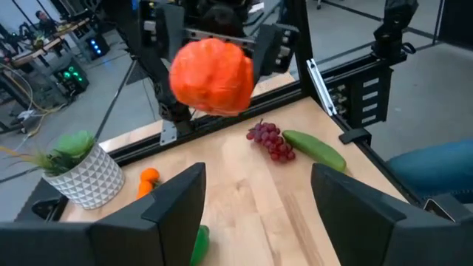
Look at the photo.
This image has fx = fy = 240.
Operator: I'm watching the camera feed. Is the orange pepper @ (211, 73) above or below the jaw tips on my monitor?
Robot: above
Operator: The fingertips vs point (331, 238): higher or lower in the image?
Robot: higher
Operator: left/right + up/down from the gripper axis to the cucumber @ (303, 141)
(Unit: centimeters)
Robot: 12.6 centimeters right, 12.9 centimeters down
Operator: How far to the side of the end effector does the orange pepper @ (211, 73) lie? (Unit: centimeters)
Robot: 3.3 centimeters left
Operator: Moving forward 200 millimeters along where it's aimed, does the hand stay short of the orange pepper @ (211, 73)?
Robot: no
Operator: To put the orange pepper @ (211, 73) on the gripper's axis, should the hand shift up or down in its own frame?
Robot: up
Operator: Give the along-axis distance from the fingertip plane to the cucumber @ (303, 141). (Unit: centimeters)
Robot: 37.4 centimeters
